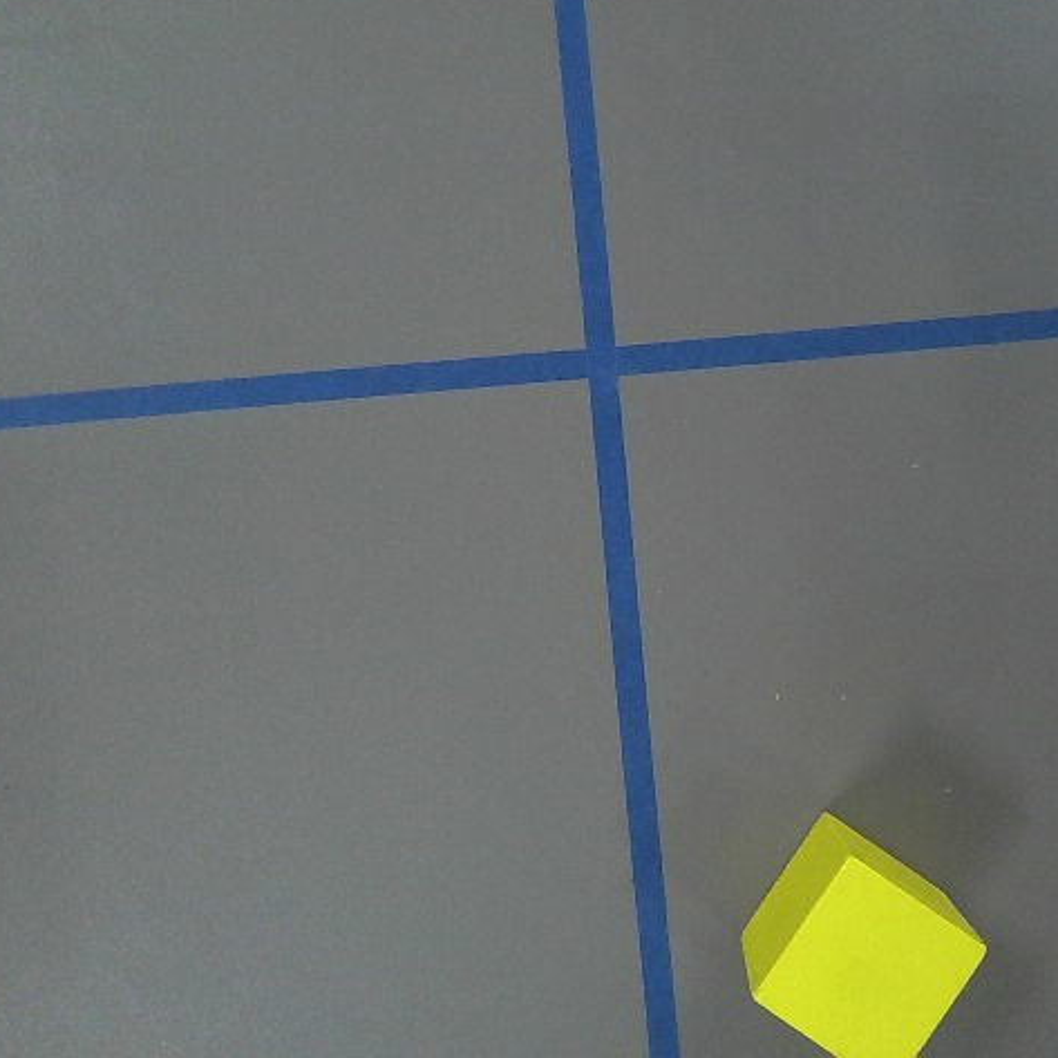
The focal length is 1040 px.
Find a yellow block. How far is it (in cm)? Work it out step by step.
Pixel: (864, 949)
Edges: (767, 890), (947, 1013)
Apparent size = sqrt((947 - 767)**2 + (1013 - 890)**2) = 218 px
Actual size ~ 6.6 cm
Distance from the camera = focal length * actual size / apparent size = 1040 * 6.6 / 218 = 31.5 cm
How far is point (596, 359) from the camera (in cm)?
34.5
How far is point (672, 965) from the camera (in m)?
0.345
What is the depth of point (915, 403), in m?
0.348
